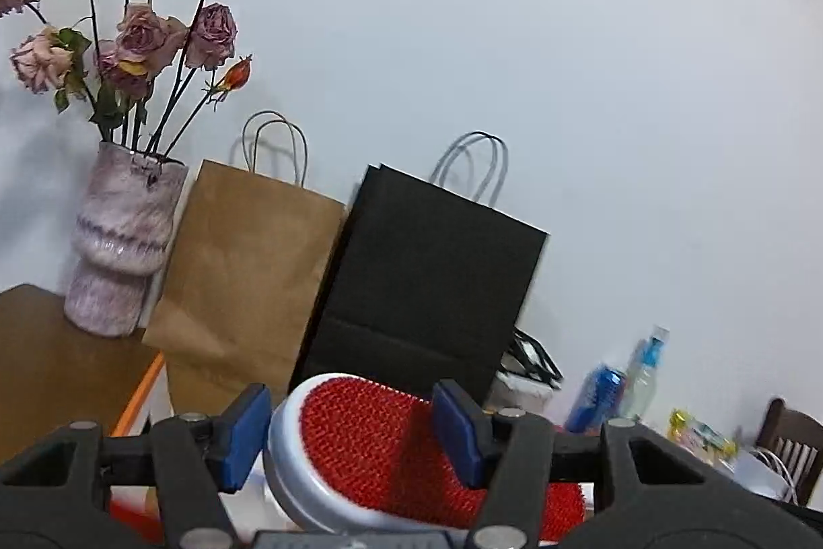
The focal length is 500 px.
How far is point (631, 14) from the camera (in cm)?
70.4
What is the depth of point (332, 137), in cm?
68.7
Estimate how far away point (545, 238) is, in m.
0.639
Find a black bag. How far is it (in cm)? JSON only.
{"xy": [430, 273], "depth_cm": 62.6}
